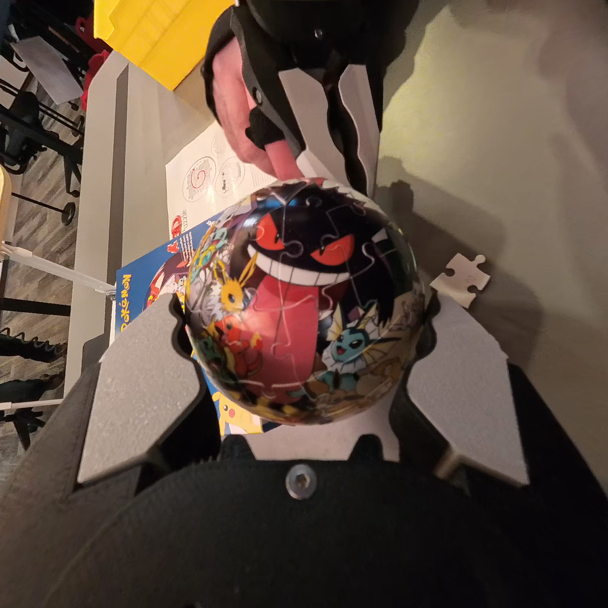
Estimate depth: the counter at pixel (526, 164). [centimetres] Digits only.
16.5
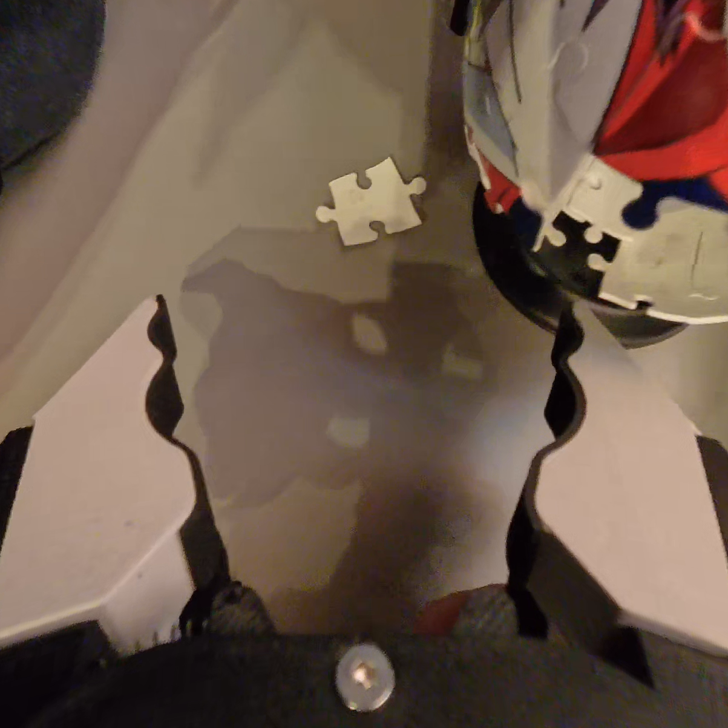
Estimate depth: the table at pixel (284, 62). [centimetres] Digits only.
18.1
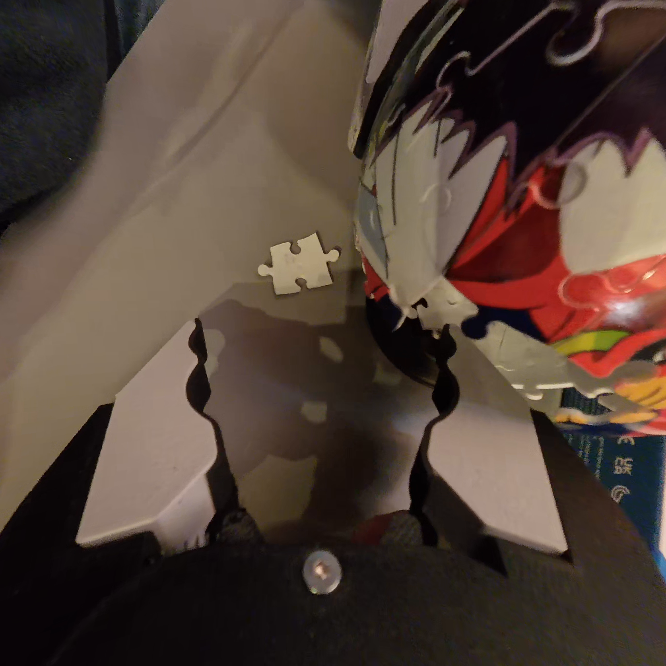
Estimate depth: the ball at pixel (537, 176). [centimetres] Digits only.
5.2
